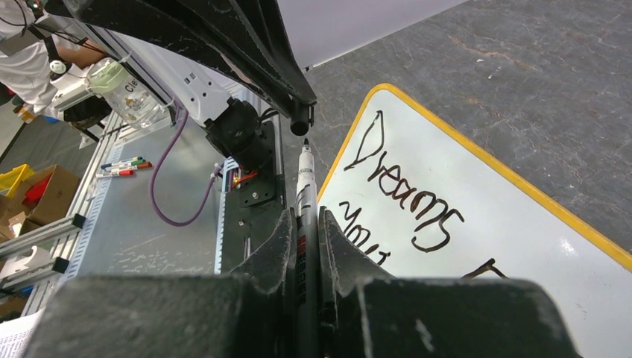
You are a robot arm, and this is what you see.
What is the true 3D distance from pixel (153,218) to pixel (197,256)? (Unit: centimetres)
Approximately 17.3cm
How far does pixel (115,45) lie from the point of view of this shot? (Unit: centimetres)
Approximately 67.9cm
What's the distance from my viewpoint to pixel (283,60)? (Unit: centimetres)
Approximately 19.1cm
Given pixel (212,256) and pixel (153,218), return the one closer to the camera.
Pixel (212,256)
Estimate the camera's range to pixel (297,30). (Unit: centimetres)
Approximately 74.0cm
